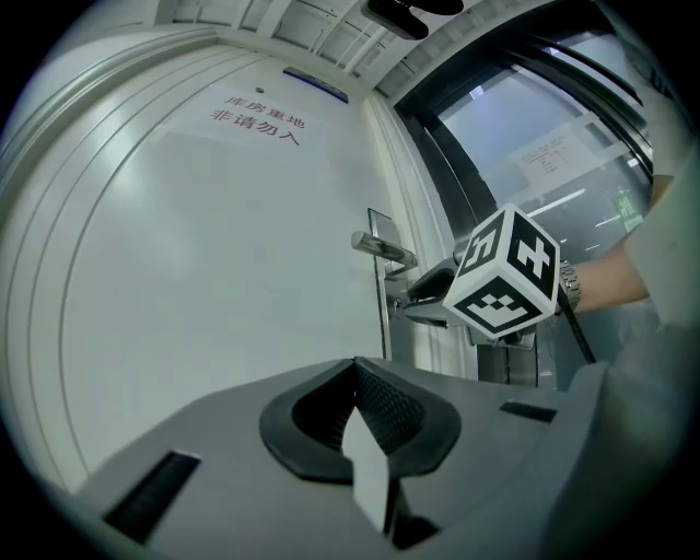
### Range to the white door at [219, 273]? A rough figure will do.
0.15 meters

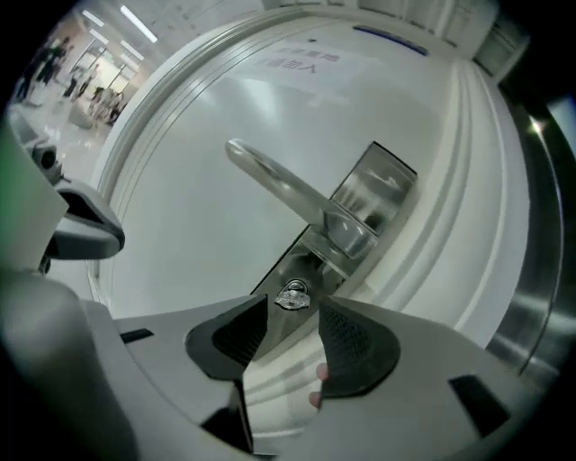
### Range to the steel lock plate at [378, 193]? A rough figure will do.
0.13 meters

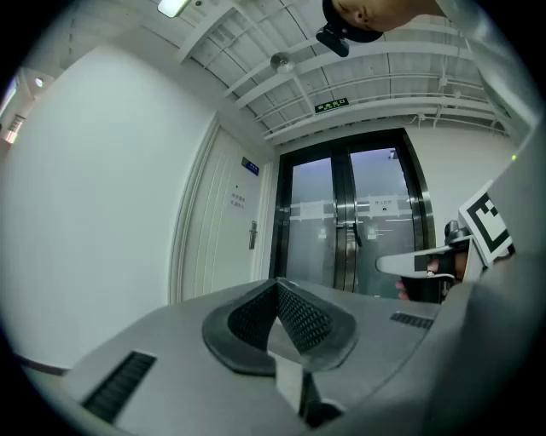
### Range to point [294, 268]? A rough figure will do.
1.61 meters

